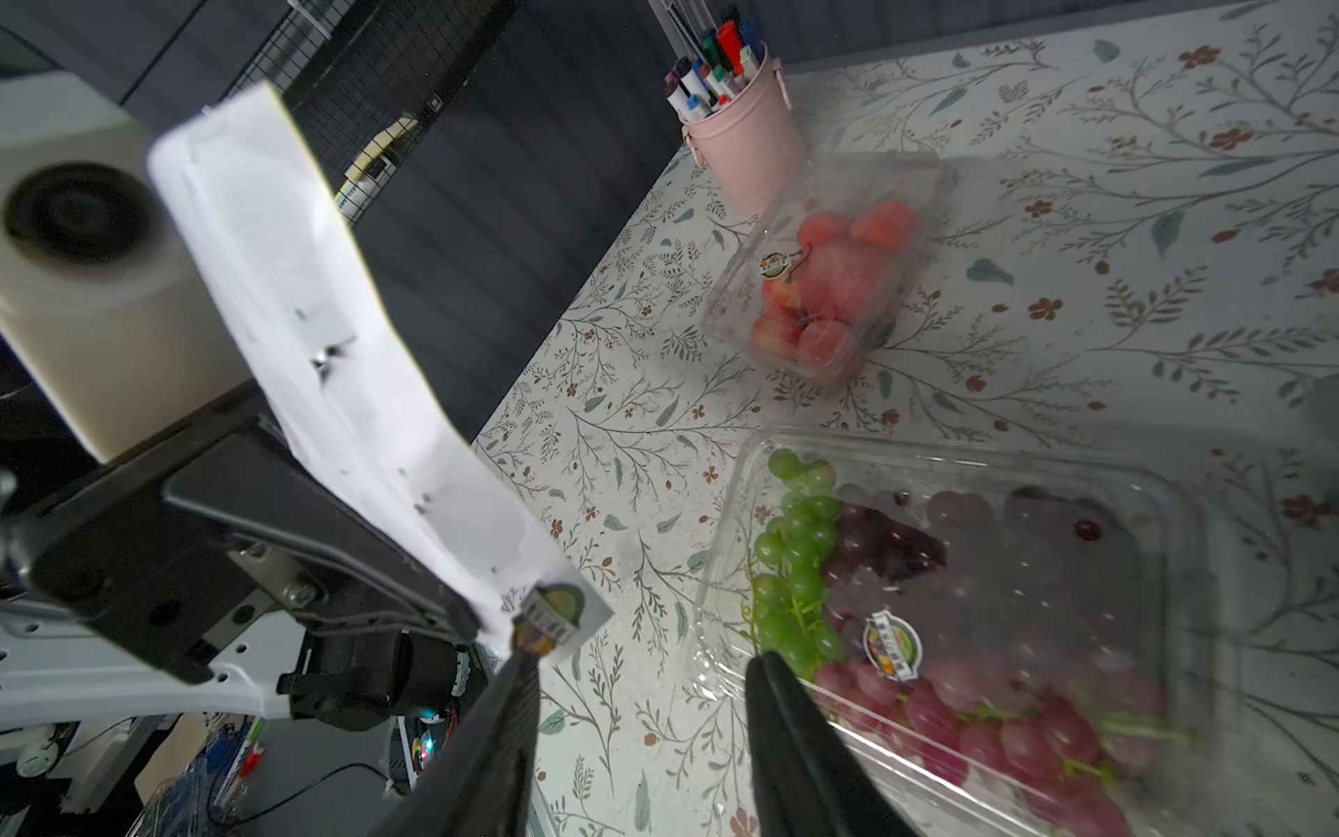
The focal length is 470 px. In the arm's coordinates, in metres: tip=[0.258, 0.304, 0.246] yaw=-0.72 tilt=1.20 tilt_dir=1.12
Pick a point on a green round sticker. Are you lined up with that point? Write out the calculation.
Green round sticker: at (554, 613)
Going straight down, the gripper lands at: (883, 748)
Gap right in the image ~ -0.020 m
Gap up in the image ~ 0.013 m
Image right, in the arm's axes = (cos(yaw), sin(yaw)) = (cos(-0.72), sin(-0.72)) = (0.752, -0.659)
Image up, in the arm's axes = (-sin(yaw), cos(yaw)) = (0.659, 0.752)
Move = gap right * image right + gap up * image up = -0.020 * (0.752, -0.659) + 0.013 * (0.659, 0.752) = (-0.006, 0.023) m
New position = tip + move = (0.258, 0.304) + (-0.006, 0.023) = (0.252, 0.327) m
Length of the move = sqrt((-0.006)**2 + 0.023**2) = 0.024 m
Lined up (within 0.02 m)? 0.024 >= 0.02, so no
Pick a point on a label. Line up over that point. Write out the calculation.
Label: at (890, 644)
Going straight down, the gripper lands at: (883, 748)
Gap right in the image ~ 0.025 m
Gap up in the image ~ 0.030 m
Image right, in the arm's axes = (cos(yaw), sin(yaw)) = (cos(-0.72), sin(-0.72)) = (0.752, -0.659)
Image up, in the arm's axes = (-sin(yaw), cos(yaw)) = (0.659, 0.752)
Move = gap right * image right + gap up * image up = 0.025 * (0.752, -0.659) + 0.030 * (0.659, 0.752) = (0.039, 0.006) m
New position = tip + move = (0.258, 0.304) + (0.039, 0.006) = (0.297, 0.310) m
Length of the move = sqrt(0.039**2 + 0.006**2) = 0.039 m
Lined up before the move (within 0.02 m)? 0.039 >= 0.02, so no
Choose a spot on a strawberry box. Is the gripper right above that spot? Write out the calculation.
Strawberry box: at (832, 268)
Going straight down, the gripper lands at: (883, 748)
Gap right in the image ~ 0.048 m (measured in the arm's xy plane; from this camera angle, the point appears left of the landing spot)
Gap up in the image ~ 0.256 m
Image right, in the arm's axes = (cos(yaw), sin(yaw)) = (cos(-0.72), sin(-0.72)) = (0.752, -0.659)
Image up, in the arm's axes = (-sin(yaw), cos(yaw)) = (0.659, 0.752)
Move = gap right * image right + gap up * image up = 0.048 * (0.752, -0.659) + 0.256 * (0.659, 0.752) = (0.205, 0.161) m
New position = tip + move = (0.258, 0.304) + (0.205, 0.161) = (0.463, 0.465) m
Length of the move = sqrt(0.205**2 + 0.161**2) = 0.261 m
Lined up (within 0.02 m)? 0.261 >= 0.02, so no
